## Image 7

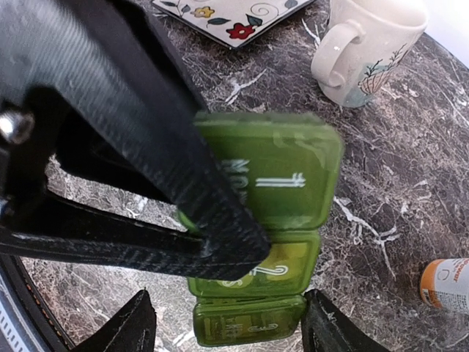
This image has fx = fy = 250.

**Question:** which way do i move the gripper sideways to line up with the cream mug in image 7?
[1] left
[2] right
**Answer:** [2] right

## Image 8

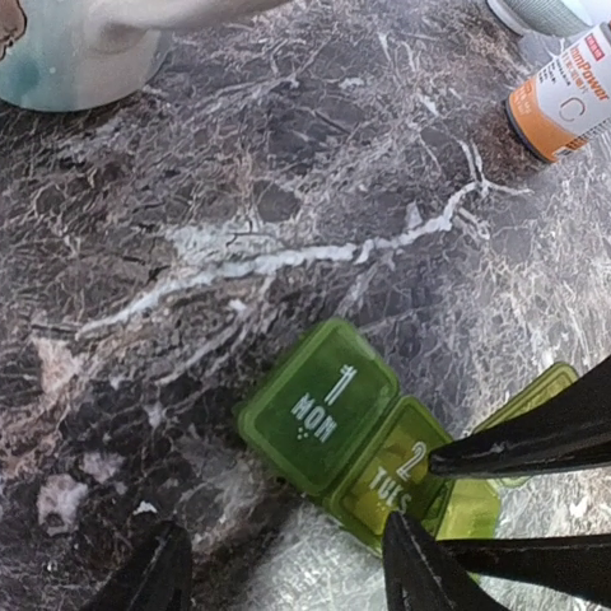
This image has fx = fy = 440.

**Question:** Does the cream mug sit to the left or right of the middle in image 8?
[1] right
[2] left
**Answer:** [2] left

